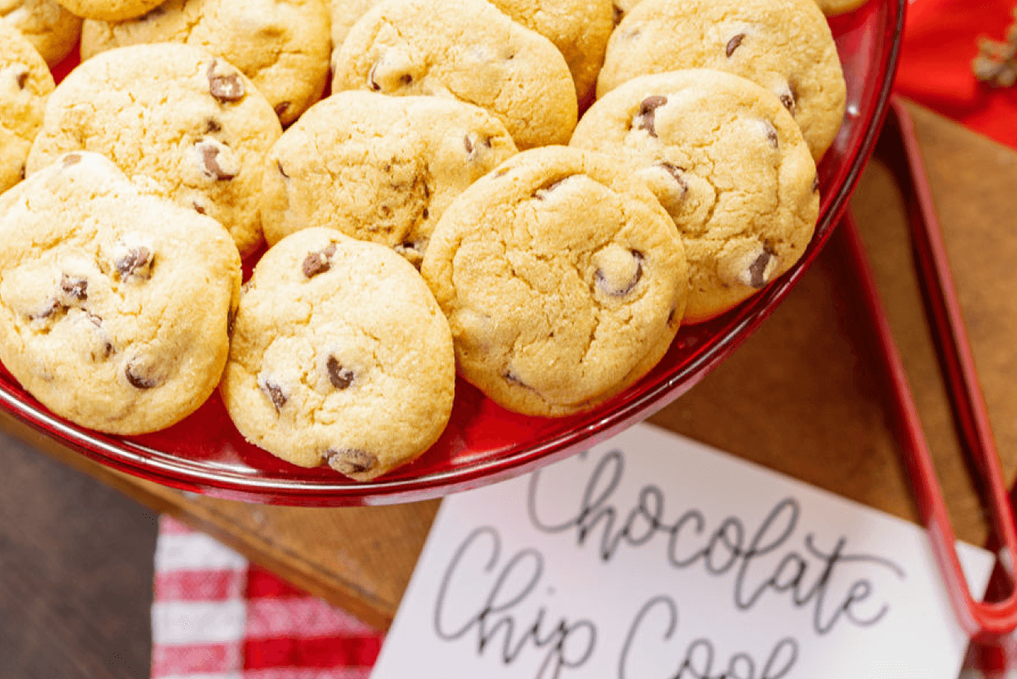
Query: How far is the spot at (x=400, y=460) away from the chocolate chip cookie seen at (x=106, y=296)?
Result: approx. 3.1 inches
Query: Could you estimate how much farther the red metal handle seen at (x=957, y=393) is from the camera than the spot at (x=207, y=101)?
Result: approx. 3.5 inches
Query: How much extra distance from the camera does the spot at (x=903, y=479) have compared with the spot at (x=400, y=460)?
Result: approx. 3.9 inches
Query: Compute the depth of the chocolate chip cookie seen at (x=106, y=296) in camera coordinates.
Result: approx. 12.5 inches
